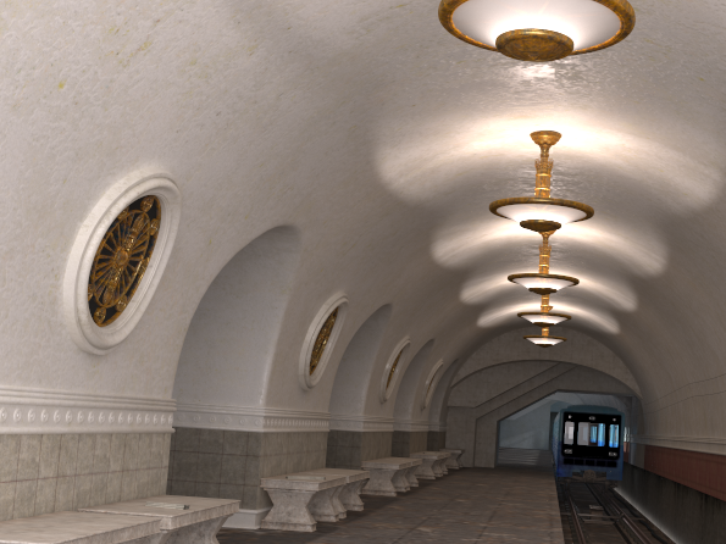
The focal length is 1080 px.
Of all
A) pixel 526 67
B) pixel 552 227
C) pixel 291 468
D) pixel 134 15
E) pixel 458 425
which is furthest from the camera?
pixel 458 425

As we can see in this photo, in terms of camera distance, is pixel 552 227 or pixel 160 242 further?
pixel 552 227

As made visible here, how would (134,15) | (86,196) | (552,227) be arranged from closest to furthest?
(134,15) → (86,196) → (552,227)

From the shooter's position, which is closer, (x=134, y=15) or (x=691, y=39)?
(x=134, y=15)

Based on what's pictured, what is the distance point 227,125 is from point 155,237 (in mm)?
884

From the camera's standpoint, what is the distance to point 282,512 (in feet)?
36.3

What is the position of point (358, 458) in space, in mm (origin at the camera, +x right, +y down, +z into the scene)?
(-73, 2910, 16892)

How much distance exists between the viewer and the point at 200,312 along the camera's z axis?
36.8ft

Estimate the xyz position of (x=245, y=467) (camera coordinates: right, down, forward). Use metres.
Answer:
(-1.18, 1.99, 11.07)

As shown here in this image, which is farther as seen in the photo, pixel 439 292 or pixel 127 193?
pixel 439 292

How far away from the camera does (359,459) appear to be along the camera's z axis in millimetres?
16889

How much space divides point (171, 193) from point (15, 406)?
5.65 ft

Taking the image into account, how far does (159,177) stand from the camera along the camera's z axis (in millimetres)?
6867

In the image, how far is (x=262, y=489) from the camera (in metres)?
11.2

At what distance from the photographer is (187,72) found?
6393mm

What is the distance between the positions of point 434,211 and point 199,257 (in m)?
4.98

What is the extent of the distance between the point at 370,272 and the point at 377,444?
5.93 metres

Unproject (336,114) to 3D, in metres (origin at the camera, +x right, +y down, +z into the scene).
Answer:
(-0.20, -1.20, 8.39)

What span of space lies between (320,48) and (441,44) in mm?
1073

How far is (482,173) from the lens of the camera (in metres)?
11.8

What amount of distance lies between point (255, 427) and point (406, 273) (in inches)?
178

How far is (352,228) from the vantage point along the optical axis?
11.3 meters

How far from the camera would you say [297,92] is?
7629 millimetres
